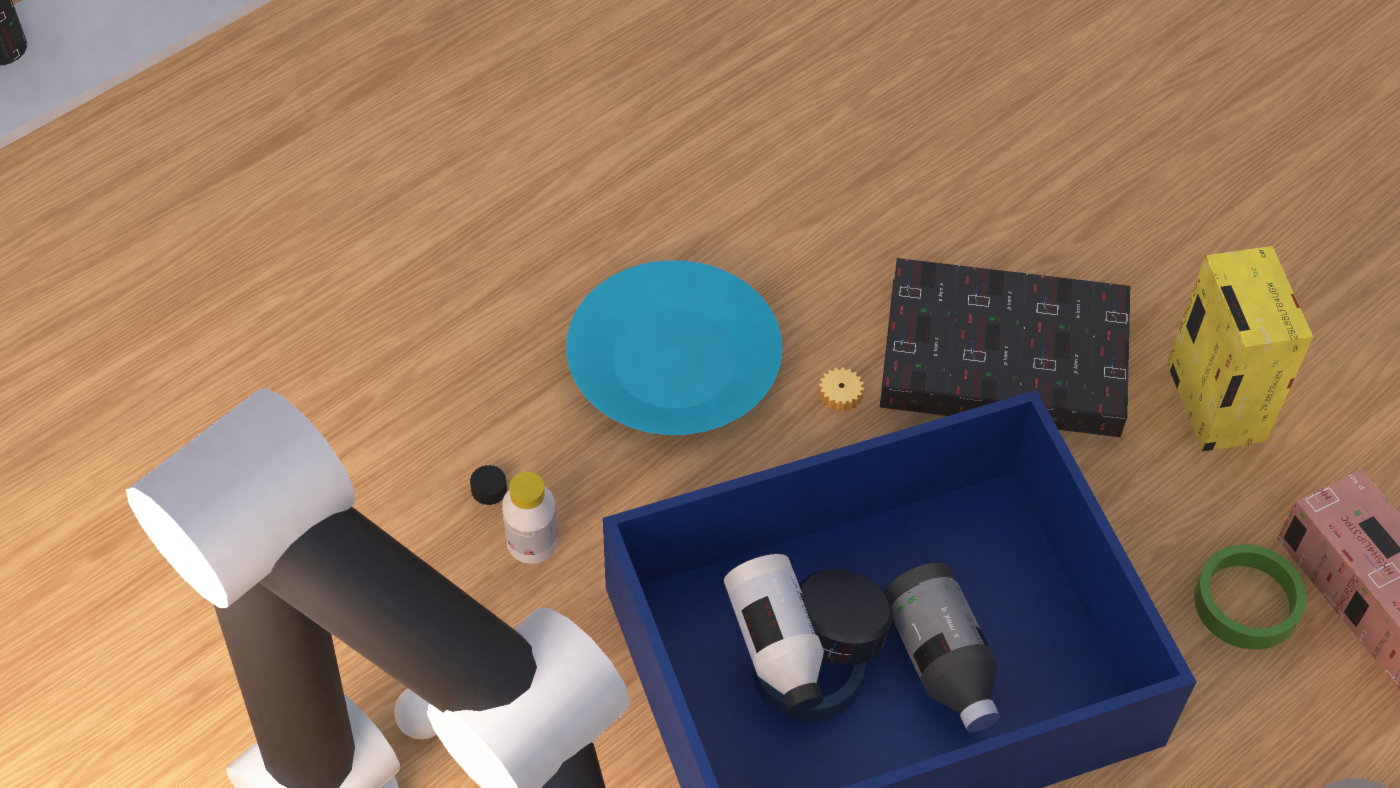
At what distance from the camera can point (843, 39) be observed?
2.167 meters

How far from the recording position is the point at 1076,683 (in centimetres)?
172.8

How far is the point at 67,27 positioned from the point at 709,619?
0.977 m

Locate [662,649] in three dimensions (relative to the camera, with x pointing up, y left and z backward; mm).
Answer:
(-205, 30, -1609)

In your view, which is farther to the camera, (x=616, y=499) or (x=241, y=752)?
(x=616, y=499)

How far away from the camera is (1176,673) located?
1.611 m

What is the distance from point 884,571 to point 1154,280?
0.440m

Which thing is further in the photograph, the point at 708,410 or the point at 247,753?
the point at 708,410

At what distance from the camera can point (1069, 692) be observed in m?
1.723

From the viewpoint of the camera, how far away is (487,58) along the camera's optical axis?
7.028ft

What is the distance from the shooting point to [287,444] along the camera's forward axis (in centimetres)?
116.8

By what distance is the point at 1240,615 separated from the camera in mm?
1772

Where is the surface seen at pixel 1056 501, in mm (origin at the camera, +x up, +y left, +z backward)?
(-94, -313, -1761)

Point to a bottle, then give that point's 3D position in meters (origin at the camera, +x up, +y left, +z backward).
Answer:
(945, 642), at (-0.208, -0.205, -1.678)

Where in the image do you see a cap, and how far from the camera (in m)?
(488,485), 1.816 m

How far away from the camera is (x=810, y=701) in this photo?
162.7 centimetres

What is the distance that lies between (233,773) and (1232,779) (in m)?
0.817

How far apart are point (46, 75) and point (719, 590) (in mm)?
922

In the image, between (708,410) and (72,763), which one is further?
(708,410)
